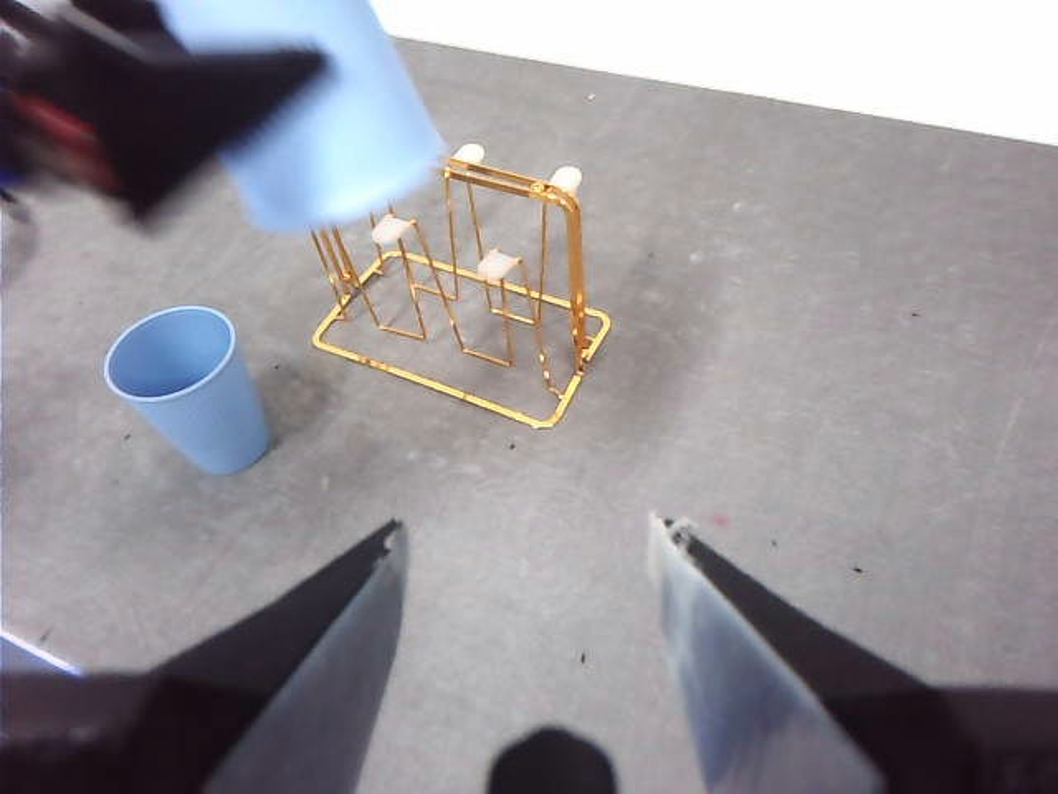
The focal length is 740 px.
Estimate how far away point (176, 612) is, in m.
0.485
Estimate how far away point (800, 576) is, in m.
0.479
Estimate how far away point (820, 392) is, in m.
0.566
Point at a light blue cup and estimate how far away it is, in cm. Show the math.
Location: (177, 368)
Edge pixels: (136, 323), (268, 443)
Apparent size = sqrt((268 - 136)**2 + (443 - 323)**2) = 178 px
Physical size ~ 12.0 cm
Depth = focal length * physical size / apparent size = 740 * 12.0 / 178 = 49.9 cm
